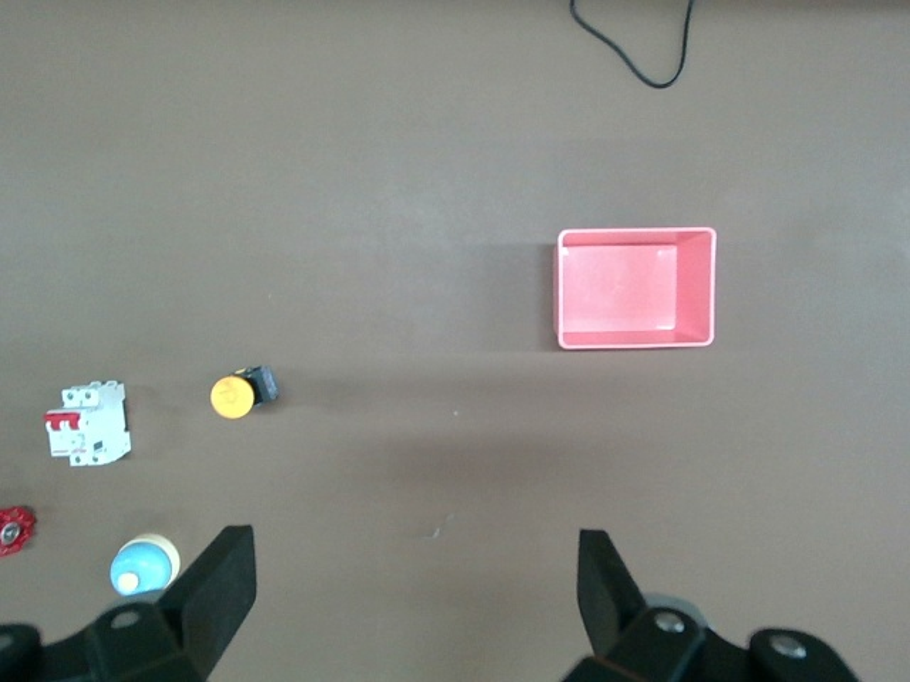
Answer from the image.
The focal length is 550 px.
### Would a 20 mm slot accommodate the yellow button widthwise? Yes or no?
no

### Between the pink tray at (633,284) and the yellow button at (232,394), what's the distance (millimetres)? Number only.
405

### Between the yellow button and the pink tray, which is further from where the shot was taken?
pink tray

